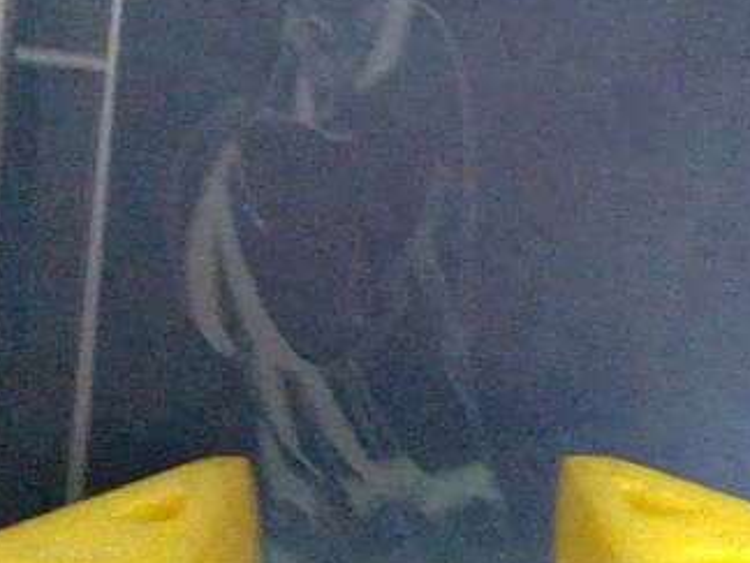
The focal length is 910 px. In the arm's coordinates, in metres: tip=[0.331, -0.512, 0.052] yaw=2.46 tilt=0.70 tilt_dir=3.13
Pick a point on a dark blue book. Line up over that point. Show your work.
Dark blue book: at (575, 191)
Where the gripper would land: (364, 479)
Error right in the image ≈ 0.021 m
Error up in the image ≈ 0.031 m
Image right, in the arm's axes = (cos(yaw), sin(yaw)) = (cos(2.46), sin(2.46)) = (-0.777, 0.630)
Image up, in the arm's axes = (-sin(yaw), cos(yaw)) = (-0.630, -0.777)
Move = error right × image right + error up × image up = 0.021 × (-0.777, 0.630) + 0.031 × (-0.630, -0.777) = (-0.036, -0.011) m
New position = tip + move = (0.331, -0.512) + (-0.036, -0.011) = (0.295, -0.523) m
Length of the move = √((-0.036)² + (-0.011)²) = 0.038 m
Lined up before the move (within 0.02 m)? 0.038 ≥ 0.02, so no
